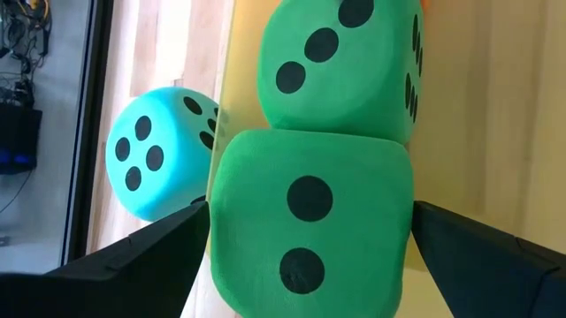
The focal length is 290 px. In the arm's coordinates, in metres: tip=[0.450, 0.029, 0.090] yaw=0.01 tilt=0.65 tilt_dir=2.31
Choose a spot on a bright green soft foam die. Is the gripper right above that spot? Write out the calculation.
Bright green soft foam die: at (309, 233)
Spot straight below the gripper: (312, 211)
Gap right in the picture ≈ 0.002 m
Gap up in the picture ≈ -0.007 m
Picture right, in the arm's axes = (cos(yaw), sin(yaw)) = (cos(0.01), sin(0.01)) = (1.000, 0.010)
Picture up, in the arm's axes = (-sin(yaw), cos(yaw)) = (-0.010, 1.000)
Move = gap right × picture right + gap up × picture up = 0.002 × (1.000, 0.010) + (-0.007) × (-0.010, 1.000) = (0.002, -0.007) m
New position = tip + move = (0.450, 0.029) + (0.002, -0.007) = (0.452, 0.022) m
Distance to move = √(0.002² + (-0.007)²) = 0.007 m
Lined up (within 0.02 m)? 0.007 < 0.02, so yes
